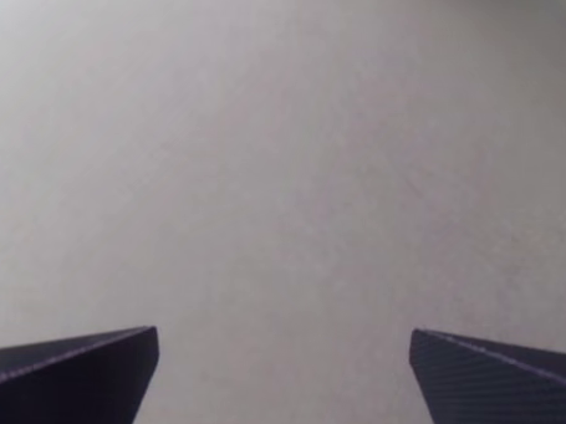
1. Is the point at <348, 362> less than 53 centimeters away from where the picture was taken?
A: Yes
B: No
A
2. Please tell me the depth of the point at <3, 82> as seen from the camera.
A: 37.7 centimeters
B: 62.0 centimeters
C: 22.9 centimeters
C
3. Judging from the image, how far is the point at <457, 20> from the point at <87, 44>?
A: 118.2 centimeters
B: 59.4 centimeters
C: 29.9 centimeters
C
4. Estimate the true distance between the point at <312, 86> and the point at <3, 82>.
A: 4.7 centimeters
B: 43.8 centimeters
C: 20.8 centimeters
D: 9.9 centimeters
C
